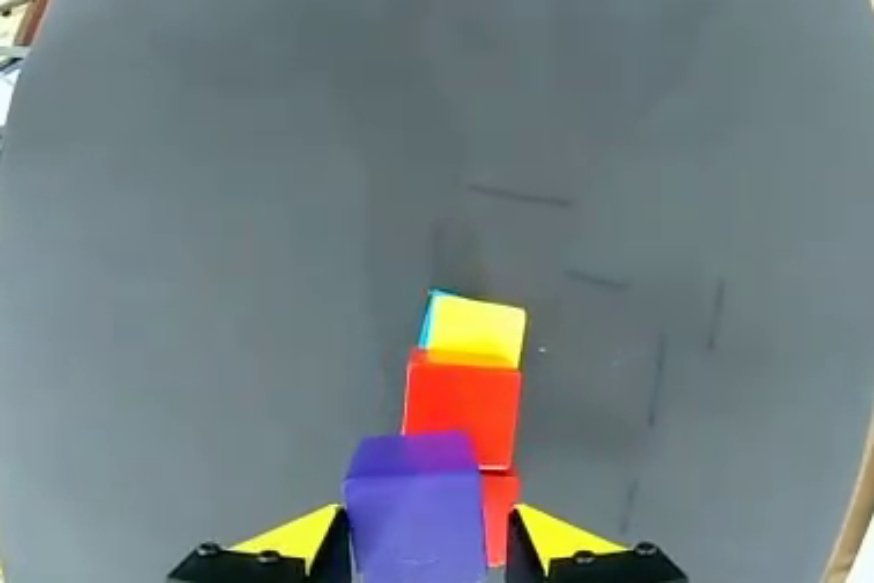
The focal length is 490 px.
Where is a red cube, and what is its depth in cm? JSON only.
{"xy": [468, 396], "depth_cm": 13.1}
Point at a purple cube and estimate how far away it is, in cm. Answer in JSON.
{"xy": [412, 489], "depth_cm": 9.6}
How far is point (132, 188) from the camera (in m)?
0.231
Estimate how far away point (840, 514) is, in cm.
26.8
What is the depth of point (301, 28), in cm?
22.7
